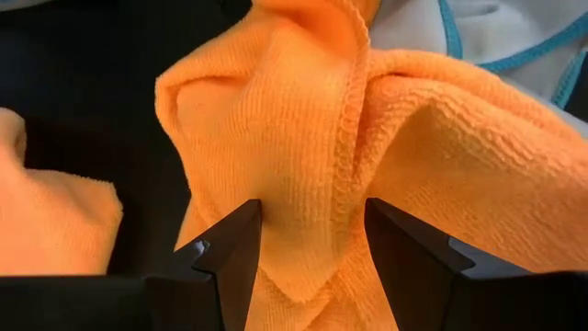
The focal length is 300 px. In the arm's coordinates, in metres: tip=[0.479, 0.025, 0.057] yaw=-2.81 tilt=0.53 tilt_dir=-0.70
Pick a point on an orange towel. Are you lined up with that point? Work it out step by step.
Orange towel: at (315, 122)
Where the gripper would land: (322, 216)
Gap right in the image ≈ 0.001 m
Gap up in the image ≈ 0.031 m
Image right, in the arm's axes = (cos(yaw), sin(yaw)) = (cos(-2.81), sin(-2.81)) = (-0.946, -0.326)
Image up, in the arm's axes = (-sin(yaw), cos(yaw)) = (0.326, -0.946)
Move = gap right × image right + gap up × image up = 0.001 × (-0.946, -0.326) + 0.031 × (0.326, -0.946) = (0.009, -0.030) m
Target = tip + move = (0.479, 0.025) + (0.009, -0.030) = (0.488, -0.005) m
Length of the move = √(0.009² + (-0.030)²) = 0.031 m
Lined up (within 0.02 m)? 0.031 ≥ 0.02, so no
